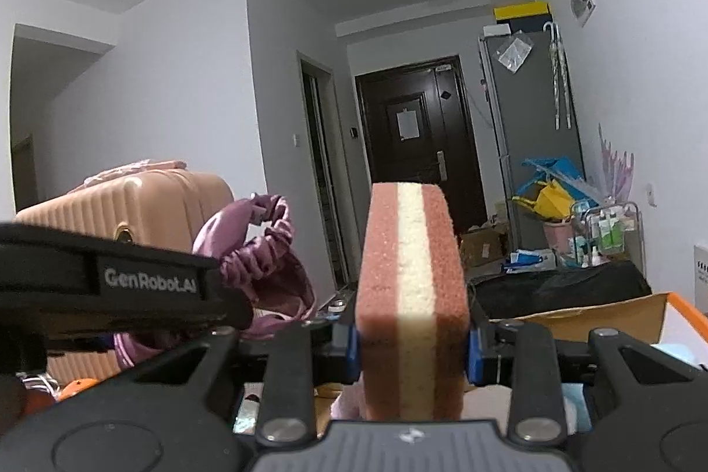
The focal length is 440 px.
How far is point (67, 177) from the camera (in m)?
2.943
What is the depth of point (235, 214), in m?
0.197
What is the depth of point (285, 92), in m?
3.067
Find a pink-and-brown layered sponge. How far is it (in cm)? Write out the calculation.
Location: (410, 315)
Endpoints: (357, 302), (467, 302)
Size in pixels = 467 - 357 = 110 px
Real size ≈ 2.8 cm
Distance from the camera = focal length * real size / size in pixels = 440 * 2.8 / 110 = 11.2 cm
